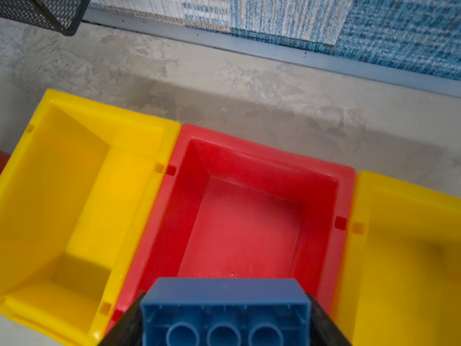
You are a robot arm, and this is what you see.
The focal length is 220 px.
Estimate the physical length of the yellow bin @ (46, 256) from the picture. 18.4 centimeters.
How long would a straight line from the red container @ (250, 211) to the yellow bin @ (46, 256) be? 19.6 centimeters.
